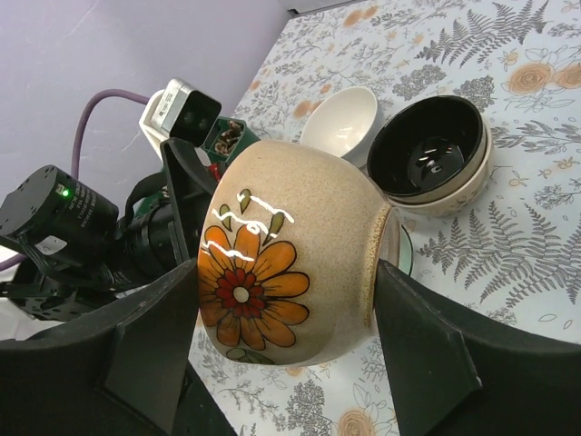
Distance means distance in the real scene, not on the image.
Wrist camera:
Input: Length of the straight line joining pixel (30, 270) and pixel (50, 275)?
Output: approximately 2.3 inches
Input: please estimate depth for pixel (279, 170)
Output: approximately 5.3 inches
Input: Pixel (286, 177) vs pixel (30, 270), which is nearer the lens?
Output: pixel (286, 177)
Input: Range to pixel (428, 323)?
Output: approximately 3.5 inches
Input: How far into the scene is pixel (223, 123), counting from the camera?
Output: approximately 25.3 inches
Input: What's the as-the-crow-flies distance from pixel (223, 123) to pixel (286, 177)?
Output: approximately 21.6 inches
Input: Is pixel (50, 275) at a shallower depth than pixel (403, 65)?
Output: yes
